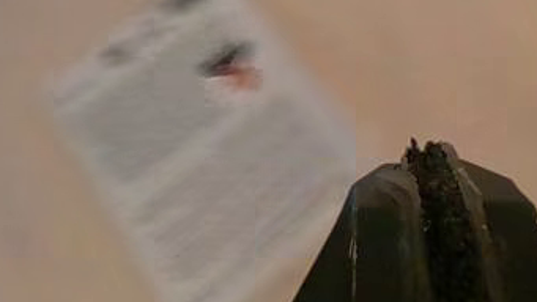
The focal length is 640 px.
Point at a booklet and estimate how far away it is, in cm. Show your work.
Pixel: (199, 140)
Edge pixels: (116, 220), (303, 68)
Apparent size = √((303 - 116)² + (220 - 68)²) = 241 px
Actual size ≈ 12.2 cm
Distance = focal length × actual size / apparent size = 640 × 12.2 / 241 = 32.4 cm
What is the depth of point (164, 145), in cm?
33.1
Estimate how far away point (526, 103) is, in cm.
32.3
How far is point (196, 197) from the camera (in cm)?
31.7
